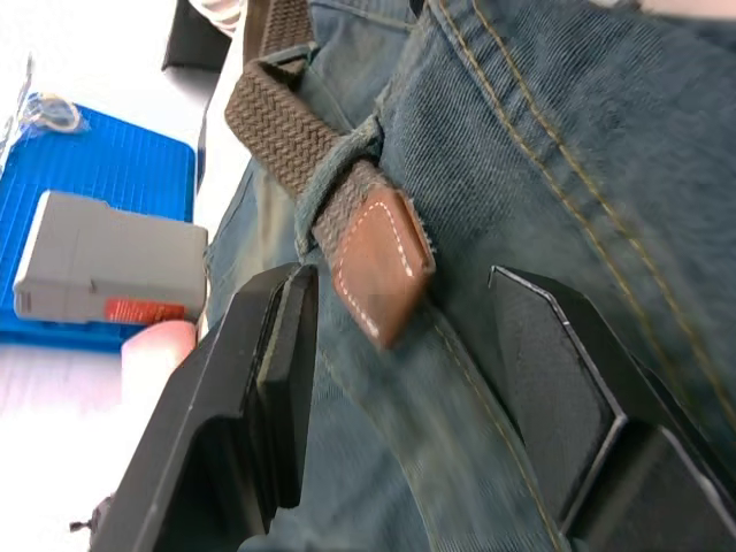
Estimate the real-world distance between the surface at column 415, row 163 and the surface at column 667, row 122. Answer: around 5.3 cm
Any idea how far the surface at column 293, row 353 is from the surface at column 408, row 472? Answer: around 6.3 cm
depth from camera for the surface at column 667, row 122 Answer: around 7.6 cm
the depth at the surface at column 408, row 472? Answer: around 11.0 cm
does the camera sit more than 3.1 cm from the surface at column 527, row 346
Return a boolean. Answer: true
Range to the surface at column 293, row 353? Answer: around 6.3 cm
